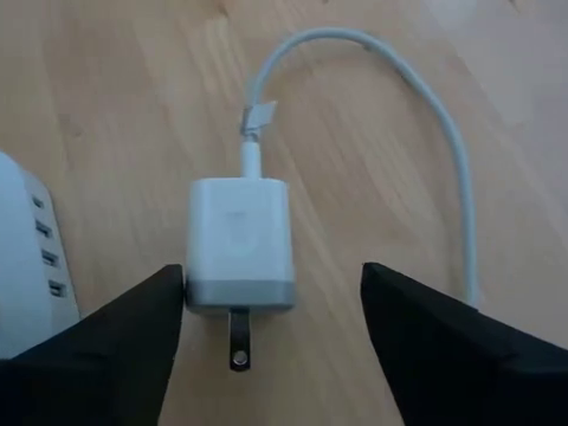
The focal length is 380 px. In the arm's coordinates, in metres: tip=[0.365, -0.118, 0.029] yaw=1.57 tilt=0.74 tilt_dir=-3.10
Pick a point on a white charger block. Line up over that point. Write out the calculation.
White charger block: pixel (239, 276)
Spot straight below the gripper: (269, 280)
Gap right in the image ≈ -0.009 m
Gap up in the image ≈ 0.002 m
Image right, in the arm's axes = (cos(yaw), sin(yaw)) = (cos(1.57), sin(1.57)) = (0.001, 1.000)
Image up, in the arm's axes = (-sin(yaw), cos(yaw)) = (-1.000, 0.001)
Move = gap right × image right + gap up × image up = -0.009 × (0.001, 1.000) + 0.002 × (-1.000, 0.001) = (-0.002, -0.009) m
Goal = tip + move = (0.365, -0.118) + (-0.002, -0.009) = (0.363, -0.127) m
Length of the move = √((-0.002)² + (-0.009)²) = 0.009 m
Already lined up (within 0.02 m)? 0.009 < 0.02, so yes
